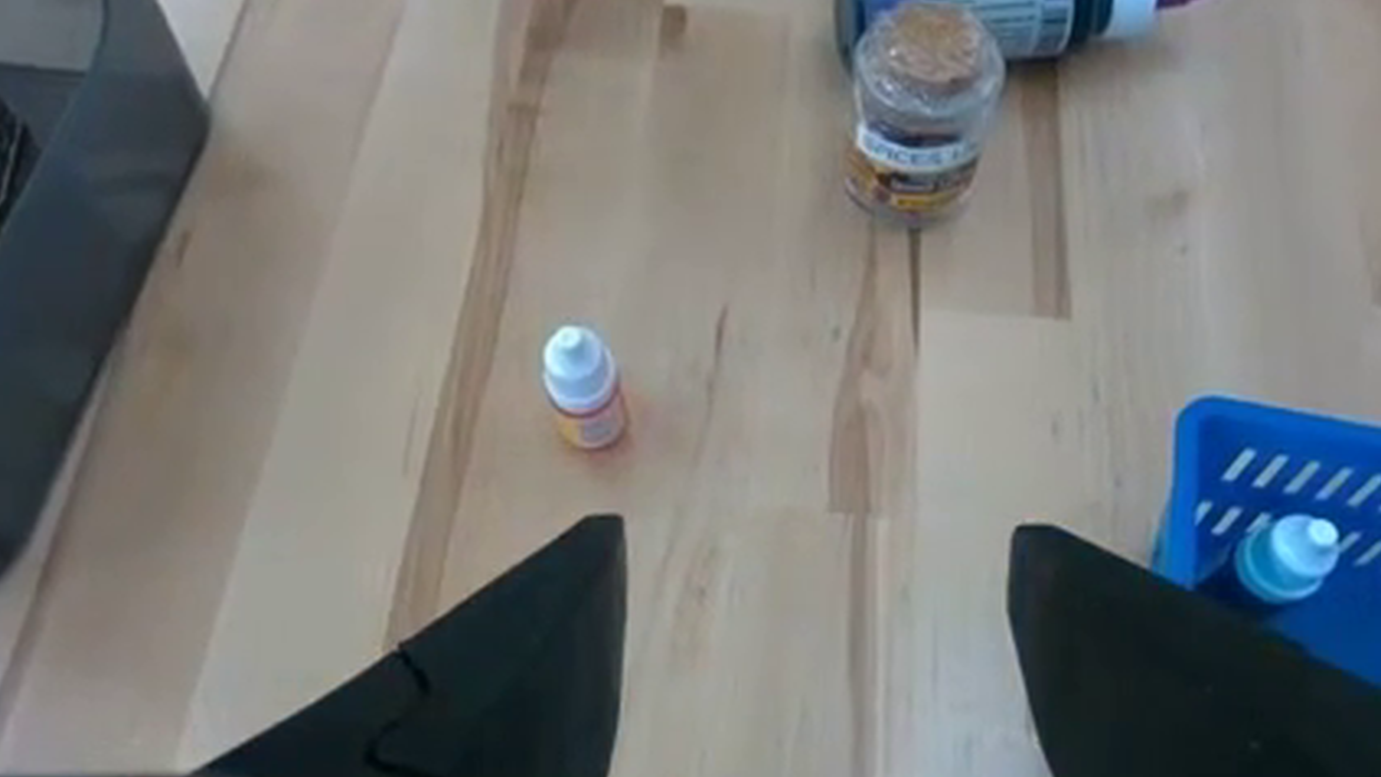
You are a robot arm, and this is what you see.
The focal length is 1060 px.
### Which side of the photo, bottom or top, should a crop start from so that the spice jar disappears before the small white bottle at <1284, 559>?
top

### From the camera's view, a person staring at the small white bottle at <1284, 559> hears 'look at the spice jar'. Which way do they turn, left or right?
left

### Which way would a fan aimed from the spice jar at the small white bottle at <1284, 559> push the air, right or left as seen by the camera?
right

